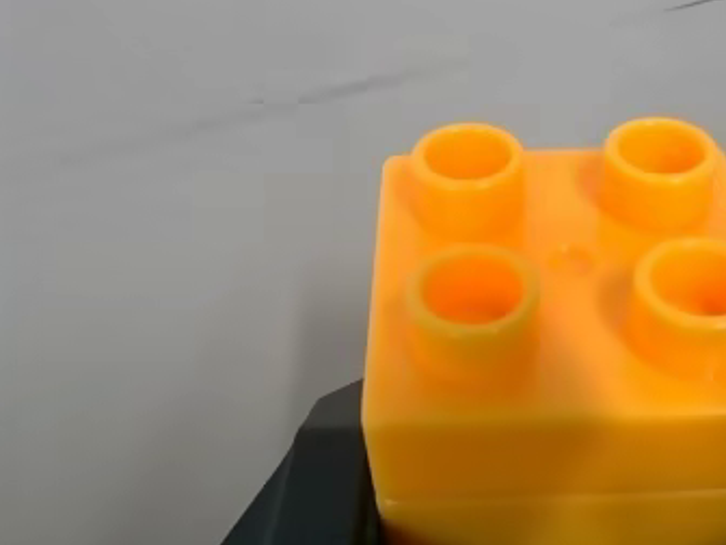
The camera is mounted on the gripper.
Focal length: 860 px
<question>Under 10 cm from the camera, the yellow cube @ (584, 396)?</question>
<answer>yes</answer>
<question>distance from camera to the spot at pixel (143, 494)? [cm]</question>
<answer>about 10.7 cm</answer>
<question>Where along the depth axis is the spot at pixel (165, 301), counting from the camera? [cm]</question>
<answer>about 13.1 cm</answer>
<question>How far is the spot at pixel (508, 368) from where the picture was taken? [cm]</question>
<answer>about 6.2 cm</answer>
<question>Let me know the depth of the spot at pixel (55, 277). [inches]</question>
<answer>about 5.4 in</answer>
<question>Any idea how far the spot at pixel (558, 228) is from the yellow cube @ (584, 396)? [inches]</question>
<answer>about 0.8 in</answer>
